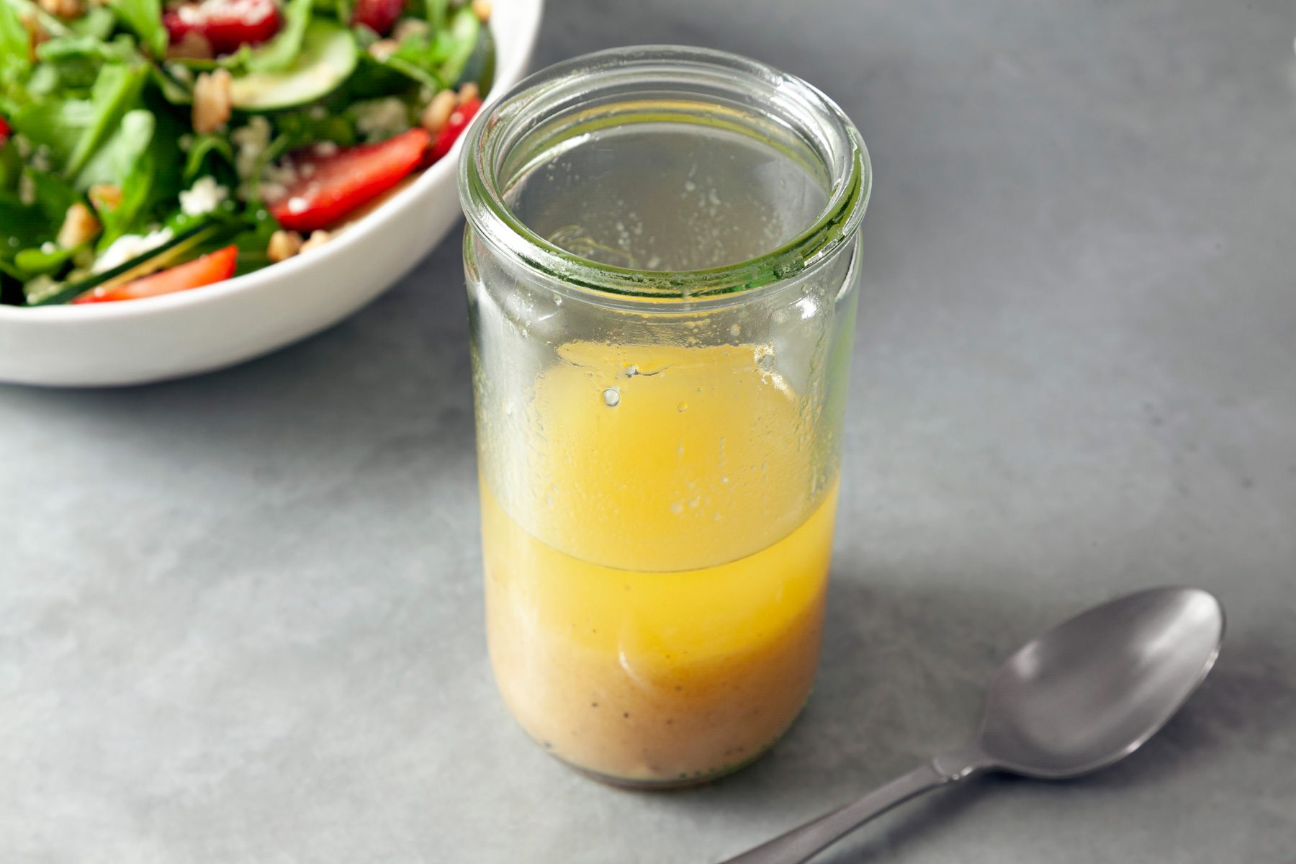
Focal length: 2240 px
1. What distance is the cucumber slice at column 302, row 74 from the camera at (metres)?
0.51 m
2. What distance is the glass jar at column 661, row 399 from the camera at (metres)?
0.39 m
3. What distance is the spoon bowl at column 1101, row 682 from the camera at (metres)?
0.44 m
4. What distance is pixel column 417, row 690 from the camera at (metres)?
0.45 m
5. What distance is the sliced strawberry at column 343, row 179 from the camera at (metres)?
0.50 m
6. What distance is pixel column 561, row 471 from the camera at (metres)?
0.40 m
